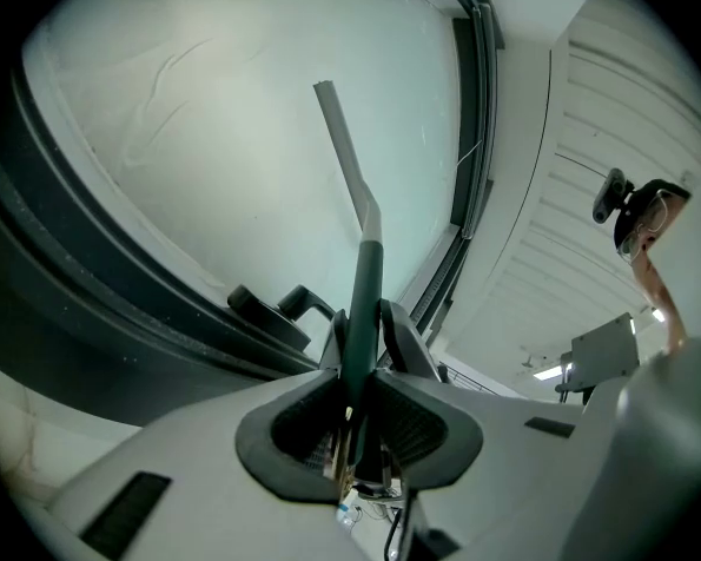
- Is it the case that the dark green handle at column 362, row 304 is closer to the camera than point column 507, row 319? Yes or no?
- yes
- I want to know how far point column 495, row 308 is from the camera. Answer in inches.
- 76.8 inches
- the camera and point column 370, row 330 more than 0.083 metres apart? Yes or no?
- yes
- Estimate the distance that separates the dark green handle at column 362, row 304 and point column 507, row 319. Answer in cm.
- 285.3 centimetres
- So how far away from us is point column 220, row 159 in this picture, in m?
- 0.106 metres
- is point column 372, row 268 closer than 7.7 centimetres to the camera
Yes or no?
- no
